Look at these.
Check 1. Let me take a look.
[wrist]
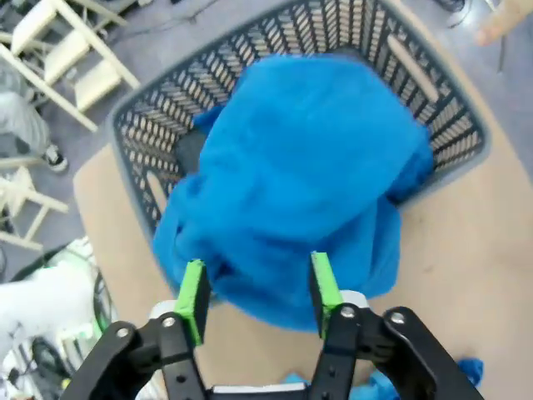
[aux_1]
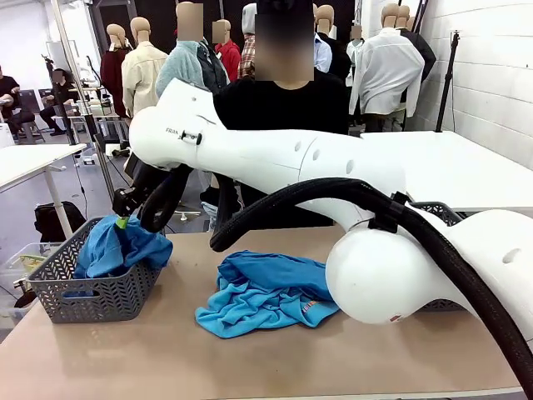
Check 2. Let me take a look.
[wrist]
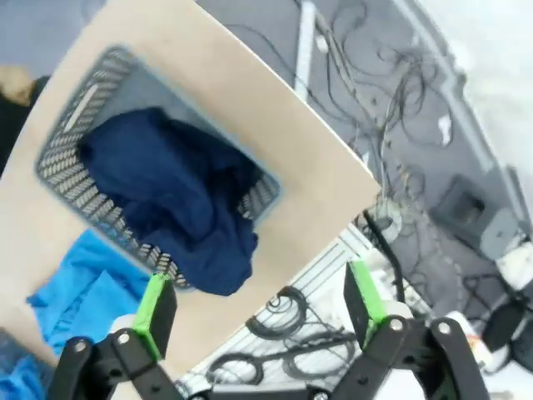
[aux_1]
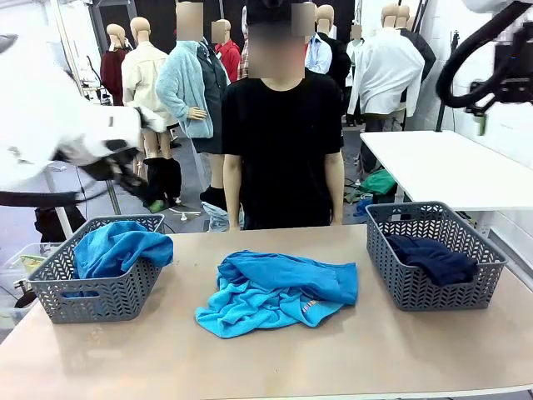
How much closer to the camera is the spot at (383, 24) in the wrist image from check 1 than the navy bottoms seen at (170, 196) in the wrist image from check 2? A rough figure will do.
7 inches.
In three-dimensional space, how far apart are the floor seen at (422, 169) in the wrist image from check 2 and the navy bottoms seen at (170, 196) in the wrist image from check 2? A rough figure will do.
57 inches.
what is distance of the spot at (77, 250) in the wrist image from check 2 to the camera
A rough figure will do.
20 inches.
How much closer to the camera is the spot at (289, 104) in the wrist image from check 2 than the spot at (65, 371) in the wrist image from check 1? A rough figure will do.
5 inches.
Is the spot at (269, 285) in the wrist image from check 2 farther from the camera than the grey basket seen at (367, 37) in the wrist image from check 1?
Yes.
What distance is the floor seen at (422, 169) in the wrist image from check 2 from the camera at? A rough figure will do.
58 inches.
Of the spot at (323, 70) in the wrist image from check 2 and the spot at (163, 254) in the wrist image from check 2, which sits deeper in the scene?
The spot at (323, 70) in the wrist image from check 2.
